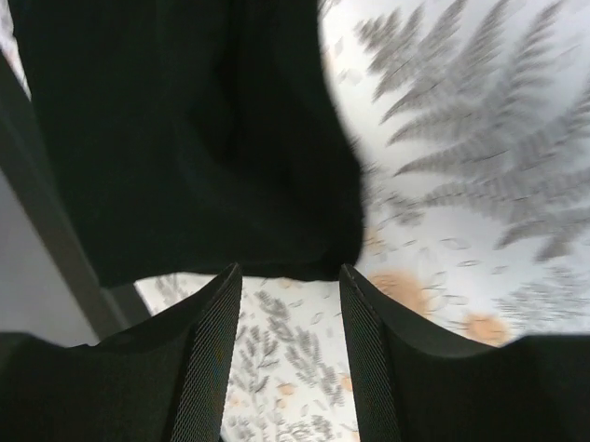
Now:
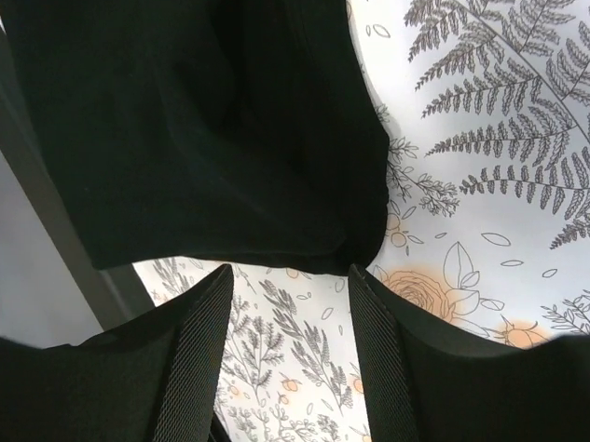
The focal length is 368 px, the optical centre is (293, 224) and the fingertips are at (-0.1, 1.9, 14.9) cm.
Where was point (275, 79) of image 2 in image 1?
[266, 117]
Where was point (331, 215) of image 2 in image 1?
[316, 229]
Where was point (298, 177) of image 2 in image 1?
[288, 198]
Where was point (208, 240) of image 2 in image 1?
[208, 255]
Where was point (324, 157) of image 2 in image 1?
[309, 181]
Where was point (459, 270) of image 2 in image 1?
[427, 272]
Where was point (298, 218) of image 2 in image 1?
[289, 232]
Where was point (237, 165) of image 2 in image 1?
[238, 190]
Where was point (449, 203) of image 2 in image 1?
[416, 215]
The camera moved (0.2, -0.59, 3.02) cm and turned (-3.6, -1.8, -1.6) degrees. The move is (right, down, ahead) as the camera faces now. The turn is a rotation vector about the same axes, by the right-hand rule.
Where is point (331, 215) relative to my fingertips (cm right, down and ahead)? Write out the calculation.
Same point in image 1: (316, 229)
Lens distortion: small
Without the rotation = (316, 229) rotated by (3.6, 1.8, 1.6) degrees = (328, 207)
Parallax in y = 207 − 215 = -8 px, too small to triangulate
Estimated depth ≈ 17.5 cm
Right of the camera = (x − centre x) × depth ÷ focal length = (331 − 293) × 17.5 ÷ 368 = 1.8 cm
Down from the camera = (y − centre y) × depth ÷ focal length = (215 − 224) × 17.5 ÷ 368 = -0.4 cm
Offset = (right, down, depth) − fingertips = (1.8, -0.4, 17.5) − (-0.1, 1.9, 14.9) = (1.9, -2.3, 2.6) cm
Between the fingers? no
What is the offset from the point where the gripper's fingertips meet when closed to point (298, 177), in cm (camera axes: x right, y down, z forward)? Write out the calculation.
Same point in image 1: (288, 198)
Lens distortion: small
Without the rotation = (288, 198) rotated by (3.6, 1.8, 1.6) degrees = (301, 175)
Parallax in x = 301 − 298 = 3 px, too small to triangulate
Estimated depth ≈ 17.7 cm
Right of the camera = (x − centre x) × depth ÷ focal length = (298 − 293) × 17.7 ÷ 368 = 0.2 cm
Down from the camera = (y − centre y) × depth ÷ focal length = (177 − 224) × 17.7 ÷ 368 = -2.3 cm
Offset = (right, down, depth) − fingertips = (0.2, -2.3, 17.7) − (-0.1, 1.9, 14.9) = (0.3, -4.2, 2.8) cm
Between the fingers? no
